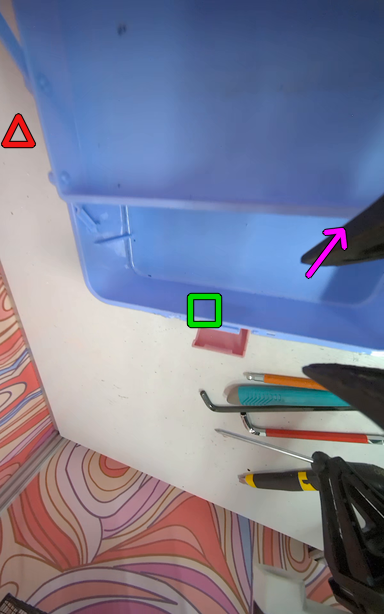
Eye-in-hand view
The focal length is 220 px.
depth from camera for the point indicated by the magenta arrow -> 0.069 metres.
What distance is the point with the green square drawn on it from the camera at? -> 0.205 metres.
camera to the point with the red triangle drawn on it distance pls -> 0.236 metres.
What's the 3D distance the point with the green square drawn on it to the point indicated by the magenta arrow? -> 0.141 metres.
